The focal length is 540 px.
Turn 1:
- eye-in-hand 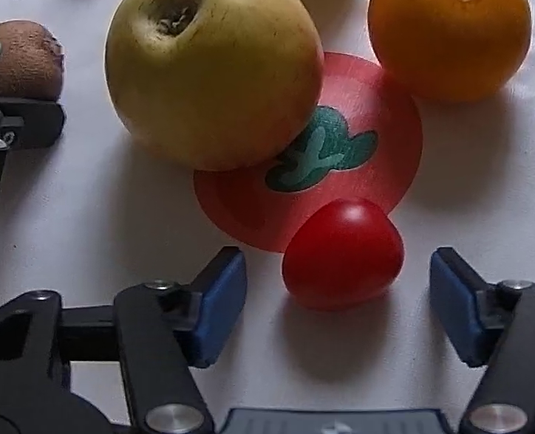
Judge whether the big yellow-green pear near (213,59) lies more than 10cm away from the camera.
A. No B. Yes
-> B. Yes
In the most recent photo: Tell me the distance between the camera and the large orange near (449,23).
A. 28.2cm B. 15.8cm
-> B. 15.8cm
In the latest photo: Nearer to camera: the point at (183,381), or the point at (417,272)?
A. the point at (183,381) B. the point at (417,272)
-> A. the point at (183,381)
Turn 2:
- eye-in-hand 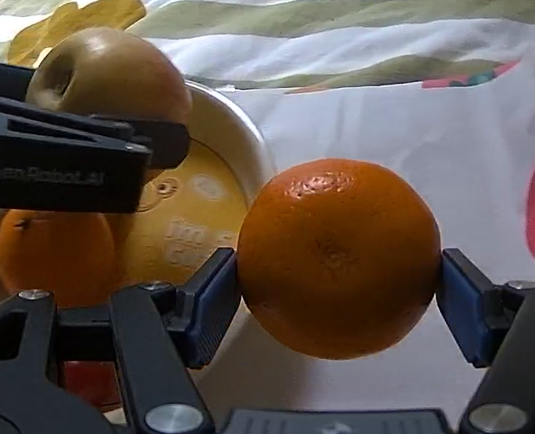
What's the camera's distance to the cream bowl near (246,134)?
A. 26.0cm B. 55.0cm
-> A. 26.0cm
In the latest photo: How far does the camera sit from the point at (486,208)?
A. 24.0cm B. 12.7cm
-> A. 24.0cm
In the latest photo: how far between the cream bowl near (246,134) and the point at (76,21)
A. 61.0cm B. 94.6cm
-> A. 61.0cm
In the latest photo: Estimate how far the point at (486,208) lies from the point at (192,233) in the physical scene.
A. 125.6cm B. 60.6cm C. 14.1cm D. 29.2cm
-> C. 14.1cm
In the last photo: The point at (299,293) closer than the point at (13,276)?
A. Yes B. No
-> A. Yes
